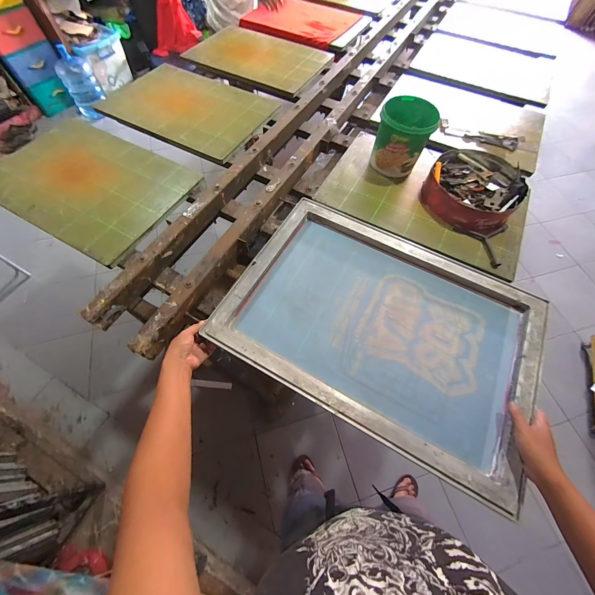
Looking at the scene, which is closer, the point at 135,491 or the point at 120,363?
the point at 135,491

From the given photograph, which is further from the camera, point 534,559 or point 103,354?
point 103,354

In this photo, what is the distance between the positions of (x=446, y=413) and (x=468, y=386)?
0.08m

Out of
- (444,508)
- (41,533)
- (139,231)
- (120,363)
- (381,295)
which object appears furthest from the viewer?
(120,363)

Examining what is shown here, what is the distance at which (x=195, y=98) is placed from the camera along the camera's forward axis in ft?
3.25

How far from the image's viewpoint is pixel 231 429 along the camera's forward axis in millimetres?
1283

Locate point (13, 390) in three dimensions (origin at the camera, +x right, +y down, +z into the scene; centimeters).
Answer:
(-143.0, 47.0, 132.1)

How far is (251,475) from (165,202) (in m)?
1.21

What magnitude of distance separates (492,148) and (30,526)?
2129 mm

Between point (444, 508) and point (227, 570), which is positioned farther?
point (444, 508)

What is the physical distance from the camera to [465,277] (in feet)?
2.13

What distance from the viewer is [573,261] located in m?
1.80

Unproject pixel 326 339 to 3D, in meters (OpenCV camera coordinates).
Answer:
(0.066, 0.096, 0.597)

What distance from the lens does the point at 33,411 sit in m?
1.27

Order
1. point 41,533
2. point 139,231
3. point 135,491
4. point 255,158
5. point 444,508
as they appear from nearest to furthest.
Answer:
1. point 135,491
2. point 139,231
3. point 255,158
4. point 41,533
5. point 444,508

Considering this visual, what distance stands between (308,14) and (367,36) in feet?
1.18

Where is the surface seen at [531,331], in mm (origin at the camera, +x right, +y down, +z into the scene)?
(519, 75, 582)

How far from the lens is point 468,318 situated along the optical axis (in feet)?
2.06

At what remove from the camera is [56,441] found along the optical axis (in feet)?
3.99

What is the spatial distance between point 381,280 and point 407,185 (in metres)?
0.39

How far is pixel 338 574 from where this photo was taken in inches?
11.10

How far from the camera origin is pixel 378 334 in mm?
604

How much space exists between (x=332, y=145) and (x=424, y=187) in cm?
37.2
